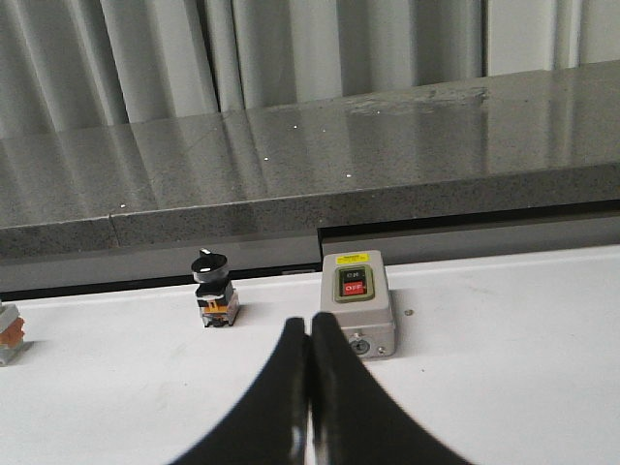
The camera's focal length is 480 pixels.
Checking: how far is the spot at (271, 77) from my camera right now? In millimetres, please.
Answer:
1086 mm
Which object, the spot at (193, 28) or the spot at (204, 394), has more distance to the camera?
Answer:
the spot at (193, 28)
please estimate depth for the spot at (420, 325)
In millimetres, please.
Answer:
426 mm
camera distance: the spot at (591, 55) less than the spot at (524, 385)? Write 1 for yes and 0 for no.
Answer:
0
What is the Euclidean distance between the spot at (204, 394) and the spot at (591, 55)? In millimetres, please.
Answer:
1034 mm
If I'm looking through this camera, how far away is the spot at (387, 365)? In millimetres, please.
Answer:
384 mm
